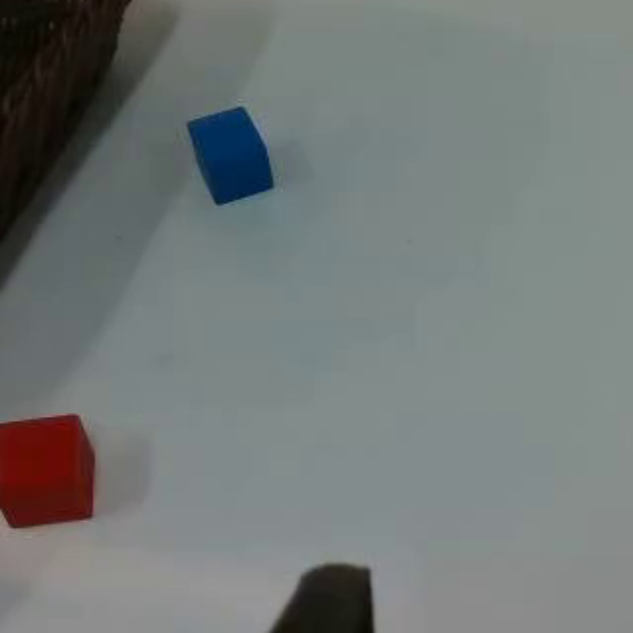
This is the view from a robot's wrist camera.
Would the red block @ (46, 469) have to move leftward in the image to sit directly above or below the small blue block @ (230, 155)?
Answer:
no
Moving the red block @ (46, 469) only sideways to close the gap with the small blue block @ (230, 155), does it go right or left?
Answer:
right
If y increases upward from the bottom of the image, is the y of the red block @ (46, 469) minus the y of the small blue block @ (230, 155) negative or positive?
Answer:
negative
